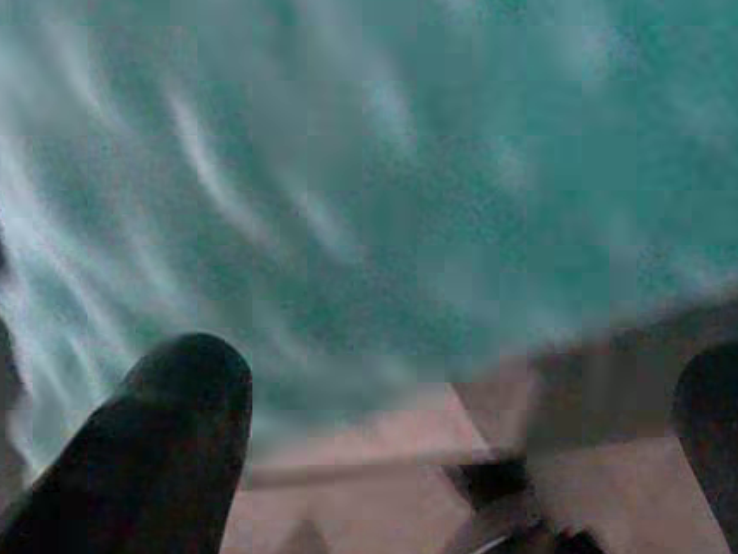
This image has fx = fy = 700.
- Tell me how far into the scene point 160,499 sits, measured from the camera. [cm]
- 6.8 cm
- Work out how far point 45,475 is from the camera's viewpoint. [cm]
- 7.1 cm
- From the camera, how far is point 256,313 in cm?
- 11.9 cm
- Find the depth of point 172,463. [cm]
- 7.2 cm
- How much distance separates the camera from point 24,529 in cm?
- 6.2 cm
